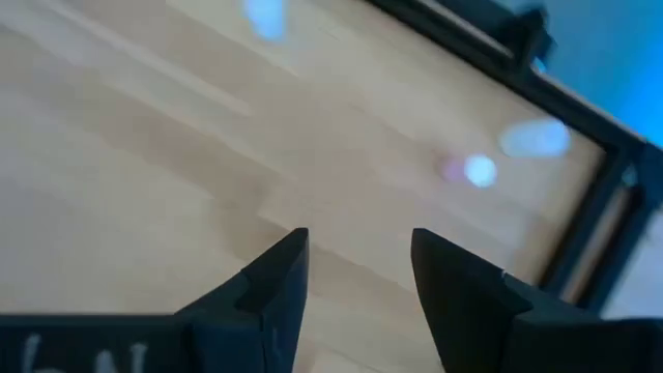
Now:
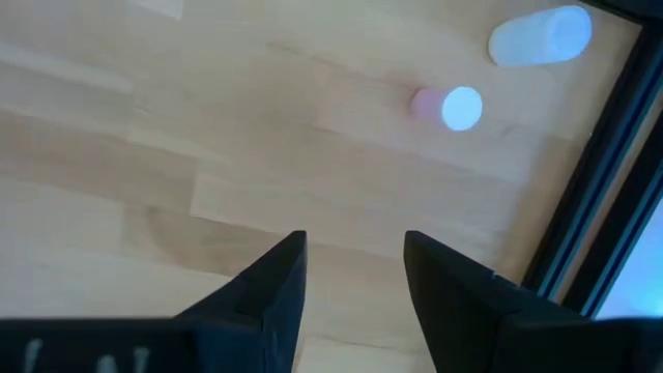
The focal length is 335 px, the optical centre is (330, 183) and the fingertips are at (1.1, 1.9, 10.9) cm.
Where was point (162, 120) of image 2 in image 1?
[258, 138]
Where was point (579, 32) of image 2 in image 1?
[561, 139]
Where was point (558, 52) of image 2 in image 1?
[546, 150]
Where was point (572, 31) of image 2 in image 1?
[556, 138]
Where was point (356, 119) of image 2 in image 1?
[397, 167]
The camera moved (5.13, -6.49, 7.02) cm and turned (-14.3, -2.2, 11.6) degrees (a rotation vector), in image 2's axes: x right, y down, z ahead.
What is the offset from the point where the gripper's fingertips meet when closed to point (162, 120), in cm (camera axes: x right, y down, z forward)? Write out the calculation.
In image 1: (258, 138)
Lens distortion: small
Without the rotation = (258, 138) rotated by (14.3, 2.2, -11.6) degrees = (251, 65)
Disparity in x = 251 - 162 = 89 px
Pixels from centre = 251 - 330 = -79 px
Depth = (focal length · move right - pixels from centre · move ahead) / disparity = (335 · 5.13 - (-79) · 7.02) / 89 = (1718.55 - (-554.58)) / 89 = 2273.13 / 89 = 25.5 cm
Right of the camera ≈ -12.9 cm
Down from the camera ≈ -4.9 cm
From the fingertips = (right, down, depth) - fingertips = (-12.9, -4.9, 25.5) - (1.1, 1.9, 10.9) = (-14.0, -6.8, 14.6) cm
Between the fingers? no
